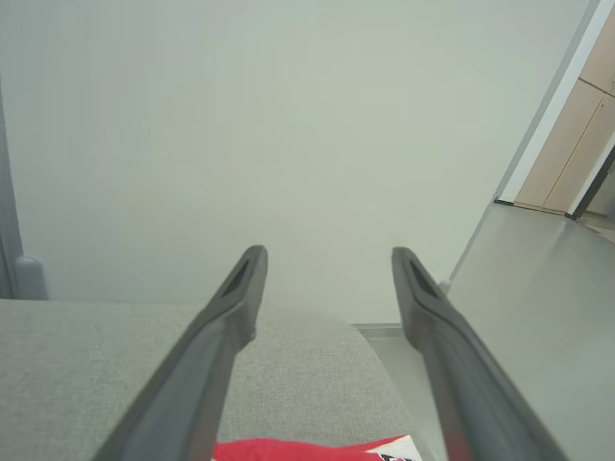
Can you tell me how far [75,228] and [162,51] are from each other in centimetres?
33.9

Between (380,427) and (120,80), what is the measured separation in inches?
22.71

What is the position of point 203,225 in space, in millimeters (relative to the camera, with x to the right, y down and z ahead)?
(-201, -10, 616)

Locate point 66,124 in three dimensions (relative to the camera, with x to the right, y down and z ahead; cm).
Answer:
(-37.5, -16.5, 49.0)

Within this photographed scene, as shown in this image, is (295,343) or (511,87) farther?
(511,87)

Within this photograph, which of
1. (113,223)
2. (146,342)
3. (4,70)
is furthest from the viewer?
(113,223)

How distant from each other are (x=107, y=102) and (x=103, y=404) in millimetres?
436

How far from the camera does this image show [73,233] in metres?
0.564

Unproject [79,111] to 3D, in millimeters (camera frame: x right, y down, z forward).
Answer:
(-351, -184, 486)

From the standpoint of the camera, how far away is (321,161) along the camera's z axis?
0.621 meters

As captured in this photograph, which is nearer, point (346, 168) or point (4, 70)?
point (4, 70)

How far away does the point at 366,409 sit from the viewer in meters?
0.317

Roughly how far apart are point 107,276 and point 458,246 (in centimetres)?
81.0

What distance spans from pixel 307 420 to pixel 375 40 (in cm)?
58.6

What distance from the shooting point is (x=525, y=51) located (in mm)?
638

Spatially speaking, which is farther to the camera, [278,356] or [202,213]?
[202,213]

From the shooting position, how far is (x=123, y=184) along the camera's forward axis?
55.0 centimetres

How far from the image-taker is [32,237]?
0.550 metres

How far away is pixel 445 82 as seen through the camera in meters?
0.617

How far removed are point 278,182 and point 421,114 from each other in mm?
321

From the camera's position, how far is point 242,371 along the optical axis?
1.052 feet

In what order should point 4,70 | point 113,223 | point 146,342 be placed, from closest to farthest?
point 146,342
point 4,70
point 113,223

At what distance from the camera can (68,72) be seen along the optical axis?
1.507 feet
